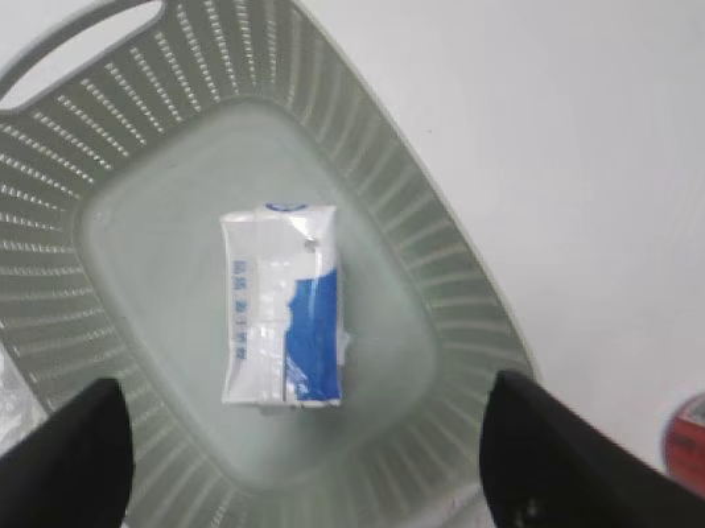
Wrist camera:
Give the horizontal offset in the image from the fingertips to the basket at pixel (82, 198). left by 10.9 cm
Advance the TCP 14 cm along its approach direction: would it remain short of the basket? yes
